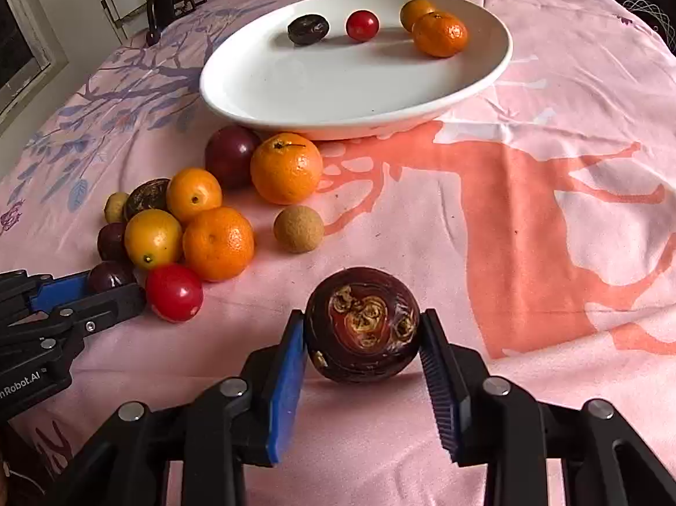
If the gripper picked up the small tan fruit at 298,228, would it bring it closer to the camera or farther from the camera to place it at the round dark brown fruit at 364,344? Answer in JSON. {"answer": "closer"}
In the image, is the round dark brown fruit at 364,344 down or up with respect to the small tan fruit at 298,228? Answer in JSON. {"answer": "down"}
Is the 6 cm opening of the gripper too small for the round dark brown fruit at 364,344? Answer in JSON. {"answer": false}
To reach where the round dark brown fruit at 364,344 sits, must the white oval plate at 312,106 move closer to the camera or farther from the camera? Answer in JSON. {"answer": "closer"}
